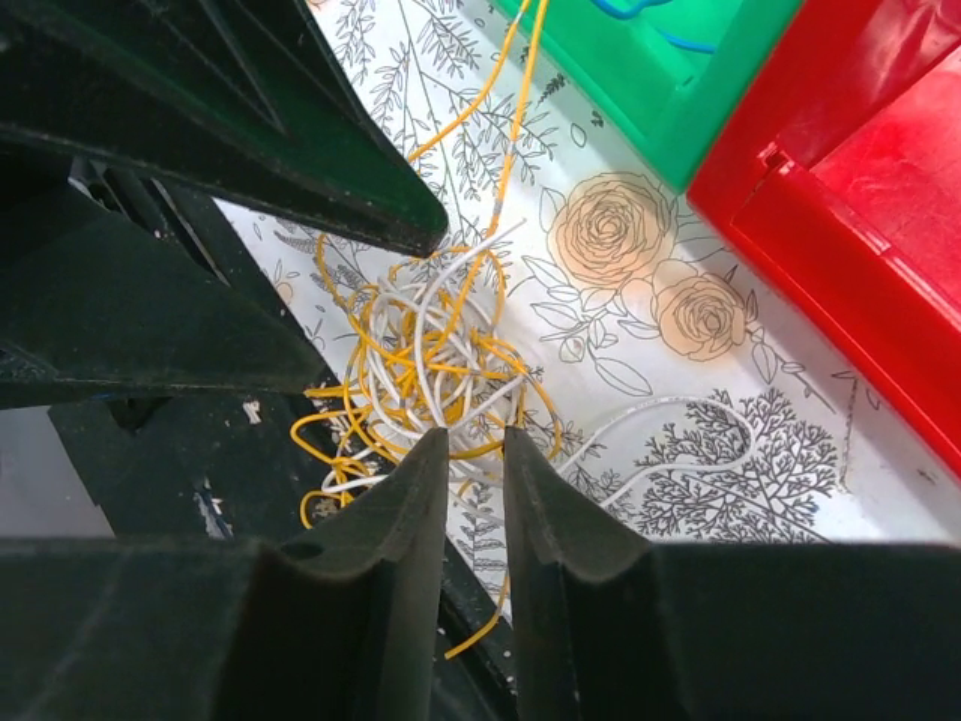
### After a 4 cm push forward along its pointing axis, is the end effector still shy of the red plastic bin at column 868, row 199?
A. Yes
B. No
A

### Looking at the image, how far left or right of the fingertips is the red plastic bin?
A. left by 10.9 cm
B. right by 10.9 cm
B

